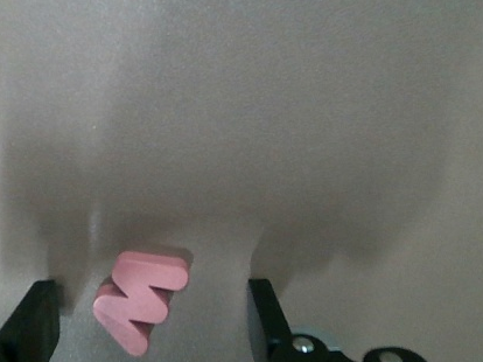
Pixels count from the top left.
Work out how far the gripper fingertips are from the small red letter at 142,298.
around 0.012 m
